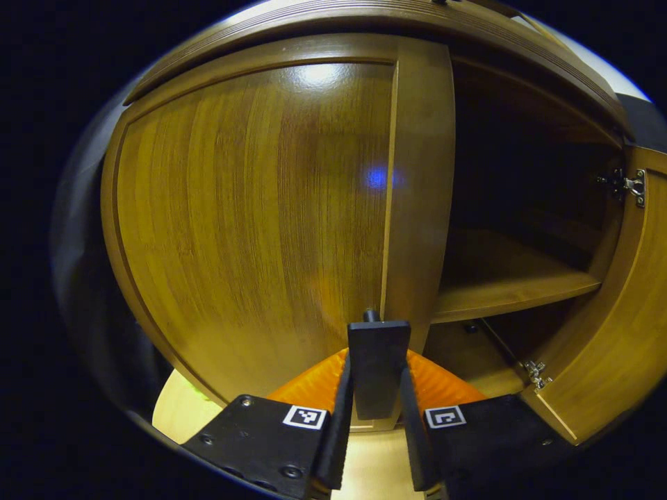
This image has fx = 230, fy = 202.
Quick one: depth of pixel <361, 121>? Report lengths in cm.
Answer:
Roughly 9.2 centimeters.
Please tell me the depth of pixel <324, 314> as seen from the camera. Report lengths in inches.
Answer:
Roughly 5.3 inches.
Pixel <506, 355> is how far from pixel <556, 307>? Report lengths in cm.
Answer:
Roughly 15.7 centimeters.
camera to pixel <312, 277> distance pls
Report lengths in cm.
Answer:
Roughly 12.5 centimeters.
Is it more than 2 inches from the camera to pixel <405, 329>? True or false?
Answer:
True.
